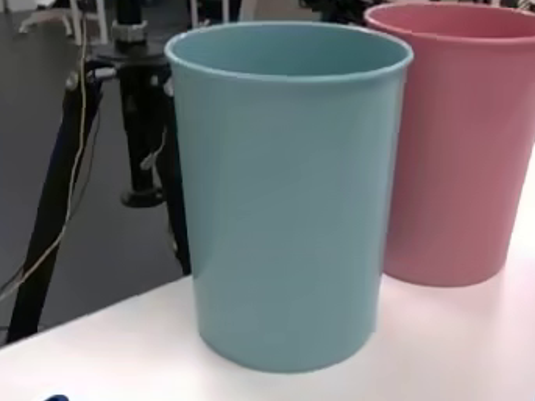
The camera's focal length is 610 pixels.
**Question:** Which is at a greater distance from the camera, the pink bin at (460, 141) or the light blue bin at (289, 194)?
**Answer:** The pink bin.

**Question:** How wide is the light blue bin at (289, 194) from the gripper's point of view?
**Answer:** Roughly 14.0 centimetres.

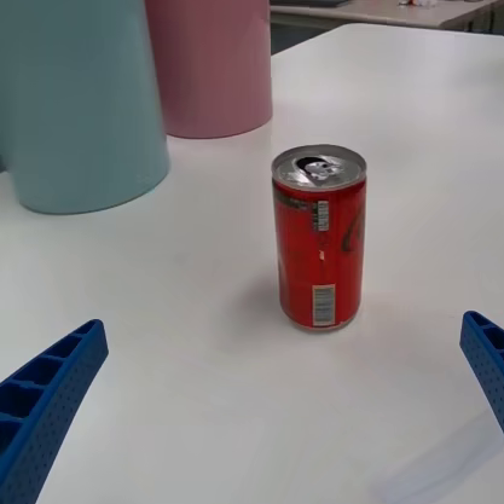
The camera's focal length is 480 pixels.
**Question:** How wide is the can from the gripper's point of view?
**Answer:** Roughly 4.9 centimetres.

